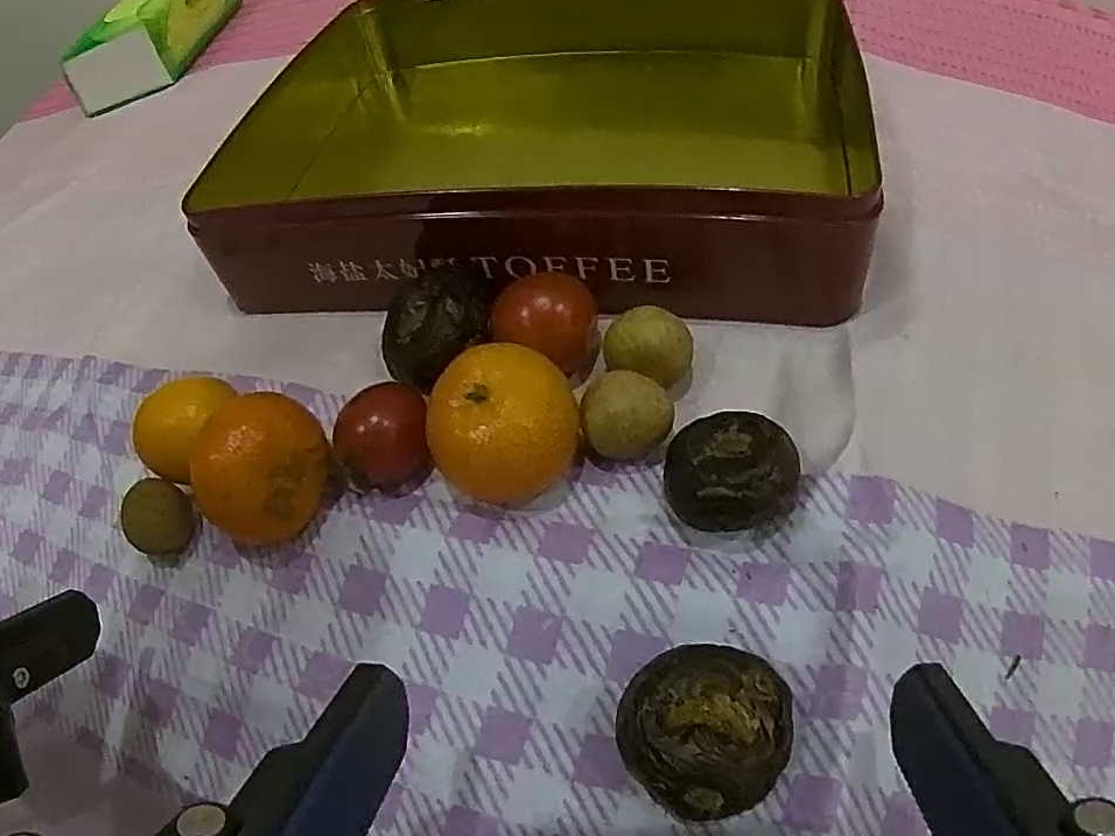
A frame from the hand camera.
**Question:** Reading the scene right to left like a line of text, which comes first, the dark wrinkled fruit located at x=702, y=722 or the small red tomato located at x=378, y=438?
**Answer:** The dark wrinkled fruit.

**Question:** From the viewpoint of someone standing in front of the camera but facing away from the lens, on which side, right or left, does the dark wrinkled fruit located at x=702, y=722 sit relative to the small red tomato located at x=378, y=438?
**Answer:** Right.

